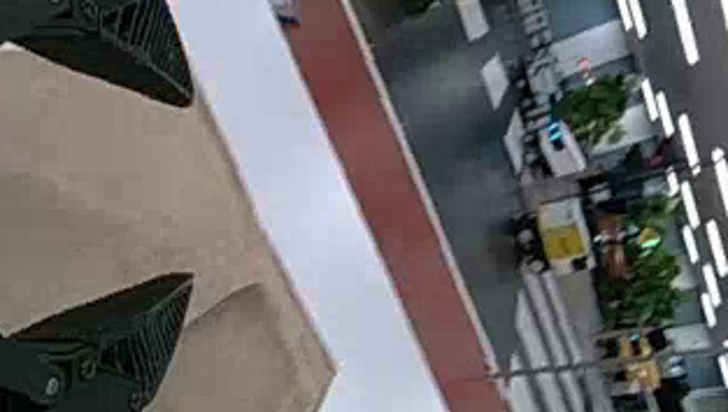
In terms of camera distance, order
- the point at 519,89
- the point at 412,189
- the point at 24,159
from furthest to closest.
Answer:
1. the point at 519,89
2. the point at 412,189
3. the point at 24,159

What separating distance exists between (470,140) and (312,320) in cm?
456.3

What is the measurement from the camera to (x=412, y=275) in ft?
9.196

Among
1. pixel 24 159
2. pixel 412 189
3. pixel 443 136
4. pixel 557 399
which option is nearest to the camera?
pixel 24 159

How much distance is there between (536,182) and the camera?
6.523 meters

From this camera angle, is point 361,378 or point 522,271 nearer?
point 361,378

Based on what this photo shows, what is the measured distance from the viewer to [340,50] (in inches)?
107.95

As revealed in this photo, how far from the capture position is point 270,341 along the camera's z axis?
15.77 inches

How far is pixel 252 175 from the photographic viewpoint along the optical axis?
17.46 inches

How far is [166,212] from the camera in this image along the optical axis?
34.4 centimetres

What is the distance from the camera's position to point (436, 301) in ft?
9.859

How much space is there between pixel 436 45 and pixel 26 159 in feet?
15.397

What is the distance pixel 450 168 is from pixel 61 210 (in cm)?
381.5

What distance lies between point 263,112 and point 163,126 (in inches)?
5.24

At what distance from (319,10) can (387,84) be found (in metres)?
0.769

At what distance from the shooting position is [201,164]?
385 mm

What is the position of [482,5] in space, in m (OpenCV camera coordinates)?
(1.891, -3.191, 7.861)

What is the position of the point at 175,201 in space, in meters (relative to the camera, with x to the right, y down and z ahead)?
(-0.131, -0.004, 0.353)

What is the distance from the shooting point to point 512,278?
4.749 m

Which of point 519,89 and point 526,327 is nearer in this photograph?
point 526,327

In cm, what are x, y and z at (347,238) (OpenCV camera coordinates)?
(-1.7, 3.5, 55.7)

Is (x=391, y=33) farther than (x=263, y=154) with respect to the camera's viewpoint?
Yes

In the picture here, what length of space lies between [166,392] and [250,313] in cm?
9.0
